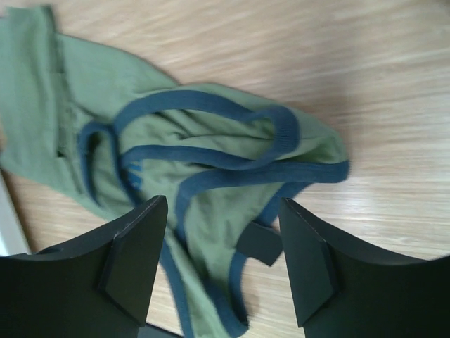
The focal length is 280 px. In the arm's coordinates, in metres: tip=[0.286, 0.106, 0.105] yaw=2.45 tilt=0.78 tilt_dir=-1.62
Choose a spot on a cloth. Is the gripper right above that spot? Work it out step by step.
Cloth: pixel (102, 128)
Going straight down, the gripper lands at: (276, 166)
Offset right in the image ≈ -0.197 m
Offset up in the image ≈ 0.017 m
Image right, in the arm's axes = (cos(yaw), sin(yaw)) = (cos(2.45), sin(2.45)) = (-0.770, 0.638)
Image up, in the arm's axes = (-sin(yaw), cos(yaw)) = (-0.638, -0.770)
Move = offset right × image right + offset up × image up = -0.197 × (-0.770, 0.638) + 0.017 × (-0.638, -0.770) = (0.141, -0.139) m
New position = tip + move = (0.286, 0.106) + (0.141, -0.139) = (0.427, -0.033) m
Distance to move = √(0.141² + (-0.139)²) = 0.198 m
Lined up (within 0.02 m)? 0.198 ≥ 0.02, so no
